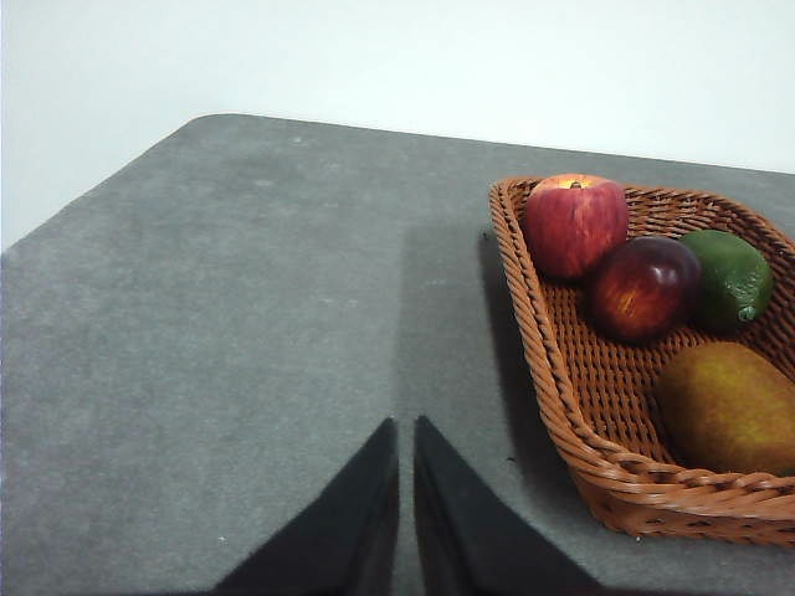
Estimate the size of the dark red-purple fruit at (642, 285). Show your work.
True size ~ 5.6 cm
Endpoints: (620, 245), (668, 329)
Size in pixels = sqrt((668 - 620)**2 + (329 - 245)**2) = 97 px
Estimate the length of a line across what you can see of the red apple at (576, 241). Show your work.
True size ~ 7.4 cm
Endpoints: (576, 174), (576, 278)
Size in pixels = 278 - 174 = 104 px
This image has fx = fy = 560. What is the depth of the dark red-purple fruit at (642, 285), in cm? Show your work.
Depth = focal length * true size / size in pixels = 560 * 5.6 / 97 = 32.3 cm
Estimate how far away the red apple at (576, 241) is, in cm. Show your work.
Depth = focal length * true size / size in pixels = 560 * 7.4 / 104 = 39.8 cm
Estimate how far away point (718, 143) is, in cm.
70.8
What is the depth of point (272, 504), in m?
0.243
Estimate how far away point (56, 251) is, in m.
0.400
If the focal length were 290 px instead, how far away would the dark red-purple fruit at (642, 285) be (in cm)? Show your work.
Depth = focal length * true size / size in pixels = 290 * 5.6 / 97 = 16.7 cm
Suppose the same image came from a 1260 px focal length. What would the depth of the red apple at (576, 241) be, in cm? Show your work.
Depth = focal length * true size / size in pixels = 1260 * 7.4 / 104 = 89.7 cm
